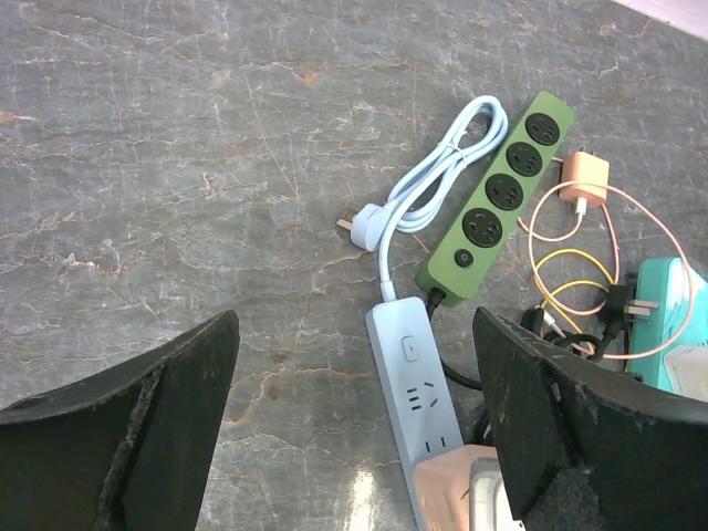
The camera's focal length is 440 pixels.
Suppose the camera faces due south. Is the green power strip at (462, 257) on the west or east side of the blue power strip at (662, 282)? east
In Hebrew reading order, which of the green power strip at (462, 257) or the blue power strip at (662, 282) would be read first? the blue power strip
